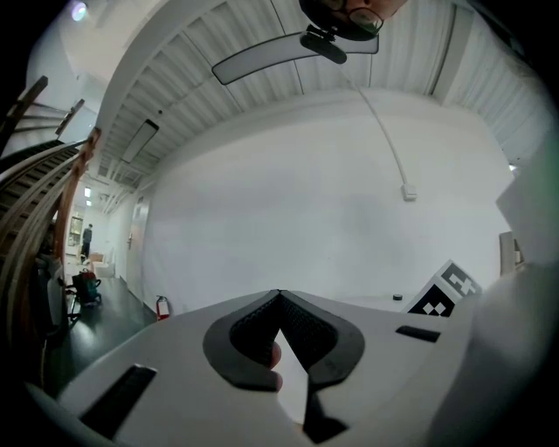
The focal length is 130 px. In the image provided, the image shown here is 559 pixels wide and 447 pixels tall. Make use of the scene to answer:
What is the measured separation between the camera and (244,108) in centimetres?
124.7

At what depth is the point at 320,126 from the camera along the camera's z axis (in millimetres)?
882

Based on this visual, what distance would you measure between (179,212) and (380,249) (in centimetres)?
179.2

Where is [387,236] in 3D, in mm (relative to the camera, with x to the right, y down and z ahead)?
(602, 62, 603)

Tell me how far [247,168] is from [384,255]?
1.12m

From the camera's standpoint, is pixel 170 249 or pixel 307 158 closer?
pixel 307 158

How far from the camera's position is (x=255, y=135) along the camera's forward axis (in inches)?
42.92

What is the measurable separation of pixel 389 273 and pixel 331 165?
2.424 feet

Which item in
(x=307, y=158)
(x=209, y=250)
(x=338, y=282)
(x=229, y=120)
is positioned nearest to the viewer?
(x=338, y=282)

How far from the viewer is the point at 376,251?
2.001ft

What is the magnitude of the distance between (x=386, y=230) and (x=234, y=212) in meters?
1.01

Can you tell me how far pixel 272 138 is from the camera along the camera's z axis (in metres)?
1.01

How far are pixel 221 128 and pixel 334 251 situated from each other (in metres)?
1.81

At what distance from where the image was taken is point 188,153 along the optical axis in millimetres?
1509

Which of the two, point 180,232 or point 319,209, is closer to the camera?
point 319,209

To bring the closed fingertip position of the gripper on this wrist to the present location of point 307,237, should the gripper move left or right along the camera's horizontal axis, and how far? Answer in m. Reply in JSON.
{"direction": "right", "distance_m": 0.161}

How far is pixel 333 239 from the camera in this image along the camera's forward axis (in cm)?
70.4

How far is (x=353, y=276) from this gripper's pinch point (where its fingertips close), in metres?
0.69

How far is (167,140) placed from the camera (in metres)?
1.54

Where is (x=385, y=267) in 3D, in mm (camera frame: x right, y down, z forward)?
(578, 230, 575)

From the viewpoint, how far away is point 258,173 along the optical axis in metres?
0.98

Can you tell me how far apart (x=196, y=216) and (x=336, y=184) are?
121.1 centimetres

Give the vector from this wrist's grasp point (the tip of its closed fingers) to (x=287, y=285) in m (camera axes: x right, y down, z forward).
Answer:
(0.050, 0.307, 0.625)

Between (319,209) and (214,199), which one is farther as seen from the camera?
(214,199)

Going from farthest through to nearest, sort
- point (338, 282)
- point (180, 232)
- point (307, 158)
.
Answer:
point (180, 232), point (307, 158), point (338, 282)

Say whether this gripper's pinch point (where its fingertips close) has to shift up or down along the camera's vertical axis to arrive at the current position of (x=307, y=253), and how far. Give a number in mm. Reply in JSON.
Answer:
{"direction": "down", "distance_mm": 112}

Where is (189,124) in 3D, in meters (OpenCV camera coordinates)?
(-1.220, -1.399, 1.360)
